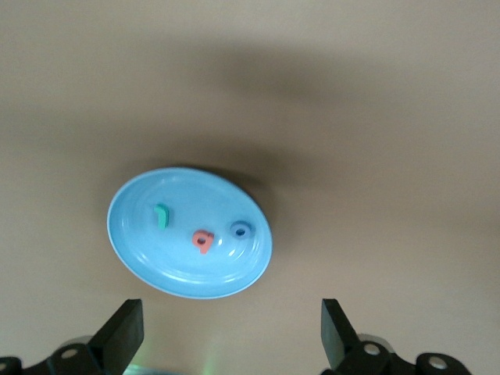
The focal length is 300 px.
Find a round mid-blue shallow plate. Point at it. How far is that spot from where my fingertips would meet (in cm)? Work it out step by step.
Where the fingertips would meet: pixel (233, 305), depth: about 16.4 cm
Round mid-blue shallow plate: pixel (191, 234), depth: about 38.2 cm
Ahead = object depth - fingertip depth = 38.2 - 16.4 = 21.8 cm
Right of the fingertips: about -6.6 cm
Down from the fingertips: about -0.7 cm
Distance = sqrt(ahead^2 + right^2 + down^2) = sqrt(21.8^2 + (-6.6)^2 + (-0.7)^2) = 22.8 cm
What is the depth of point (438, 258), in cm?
38.4
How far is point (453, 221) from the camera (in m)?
0.353
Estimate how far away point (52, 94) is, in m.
0.307
